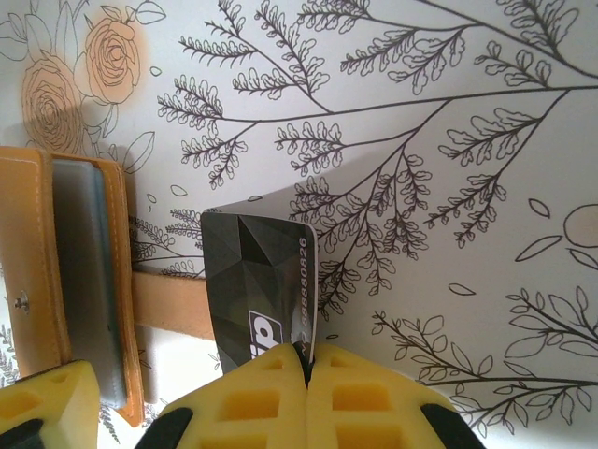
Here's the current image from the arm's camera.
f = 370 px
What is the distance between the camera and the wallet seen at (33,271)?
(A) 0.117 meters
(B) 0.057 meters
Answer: A
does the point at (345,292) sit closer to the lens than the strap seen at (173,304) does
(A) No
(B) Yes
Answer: B
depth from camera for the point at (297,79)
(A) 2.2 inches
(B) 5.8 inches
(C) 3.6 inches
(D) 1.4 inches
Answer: C
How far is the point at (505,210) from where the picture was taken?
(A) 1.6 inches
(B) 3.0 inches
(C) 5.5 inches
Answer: B
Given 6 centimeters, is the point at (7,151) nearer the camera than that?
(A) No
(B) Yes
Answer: A
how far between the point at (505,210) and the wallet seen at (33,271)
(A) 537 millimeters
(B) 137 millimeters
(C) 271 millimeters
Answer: B
